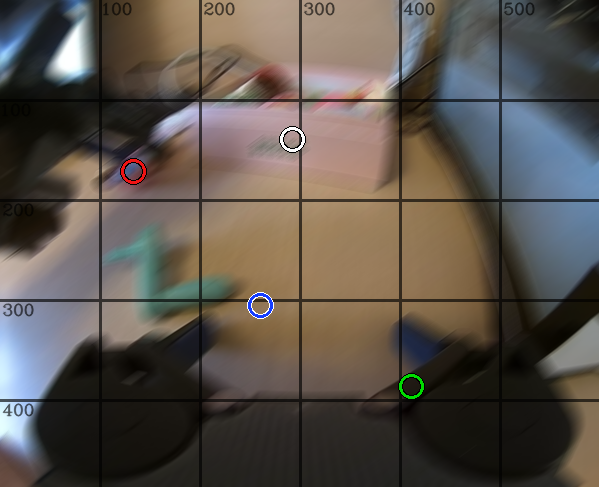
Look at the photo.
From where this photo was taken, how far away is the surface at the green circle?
It's about 6 centimeters away.
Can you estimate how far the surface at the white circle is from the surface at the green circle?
The distance is about 23 centimeters.
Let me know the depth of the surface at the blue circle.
Its depth is about 18 centimeters.
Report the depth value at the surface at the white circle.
24 centimeters or so.
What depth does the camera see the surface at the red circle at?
Depth: 24 centimeters.
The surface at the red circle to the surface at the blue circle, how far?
Roughly 19 centimeters in a straight line.
